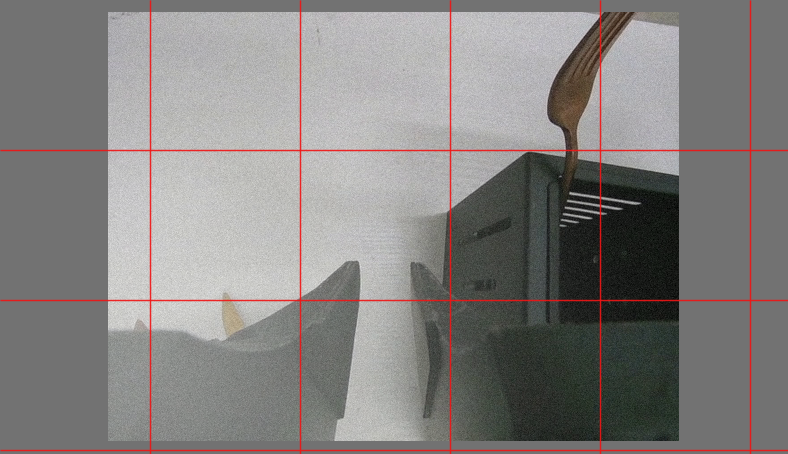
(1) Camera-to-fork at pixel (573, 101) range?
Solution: 0.14 metres
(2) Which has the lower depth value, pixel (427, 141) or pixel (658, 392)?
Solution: pixel (658, 392)
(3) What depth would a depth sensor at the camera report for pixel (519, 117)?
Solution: 0.32 metres
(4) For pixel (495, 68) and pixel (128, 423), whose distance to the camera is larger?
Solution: pixel (495, 68)
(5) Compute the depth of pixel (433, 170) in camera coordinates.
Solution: 0.29 metres
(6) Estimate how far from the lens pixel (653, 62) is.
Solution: 0.36 metres
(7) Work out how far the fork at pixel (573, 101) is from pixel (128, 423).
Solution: 0.16 metres
